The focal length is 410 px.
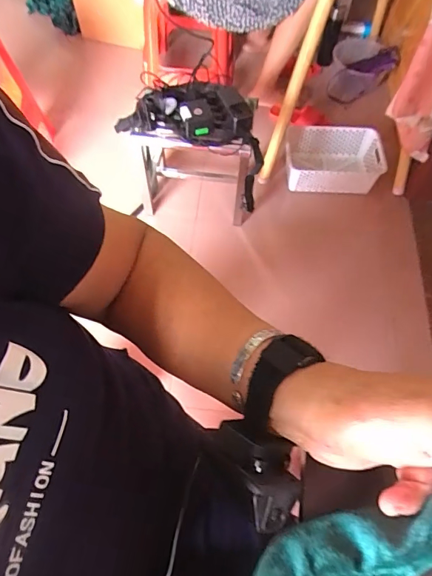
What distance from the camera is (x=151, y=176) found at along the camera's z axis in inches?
53.24

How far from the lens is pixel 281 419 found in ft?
0.743

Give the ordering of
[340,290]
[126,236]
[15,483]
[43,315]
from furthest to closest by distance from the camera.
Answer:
[340,290]
[126,236]
[43,315]
[15,483]

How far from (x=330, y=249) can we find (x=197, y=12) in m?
0.889

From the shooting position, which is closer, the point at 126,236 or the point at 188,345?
the point at 188,345

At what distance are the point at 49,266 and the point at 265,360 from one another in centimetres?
13.5

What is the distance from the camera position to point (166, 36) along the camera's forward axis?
5.208ft

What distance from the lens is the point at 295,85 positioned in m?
1.189

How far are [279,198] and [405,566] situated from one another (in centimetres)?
131.8

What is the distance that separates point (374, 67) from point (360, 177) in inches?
22.36

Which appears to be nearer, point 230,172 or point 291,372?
point 291,372

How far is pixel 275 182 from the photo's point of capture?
4.763 feet

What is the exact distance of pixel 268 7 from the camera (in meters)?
1.342

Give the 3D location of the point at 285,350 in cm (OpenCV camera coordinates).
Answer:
(3.9, 3.5, 23.2)

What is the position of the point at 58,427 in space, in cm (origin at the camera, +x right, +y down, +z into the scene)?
(-8.6, 7.6, 22.3)

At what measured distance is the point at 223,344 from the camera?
25.5 cm

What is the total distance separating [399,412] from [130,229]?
0.757 ft

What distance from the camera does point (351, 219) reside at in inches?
54.38

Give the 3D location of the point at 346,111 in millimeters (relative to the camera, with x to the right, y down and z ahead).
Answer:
(544, -735, 1713)

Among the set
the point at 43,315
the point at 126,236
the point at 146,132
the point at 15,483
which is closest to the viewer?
the point at 15,483

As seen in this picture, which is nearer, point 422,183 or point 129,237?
point 129,237

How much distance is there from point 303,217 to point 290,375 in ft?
4.143

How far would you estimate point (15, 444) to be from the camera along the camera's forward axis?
202mm
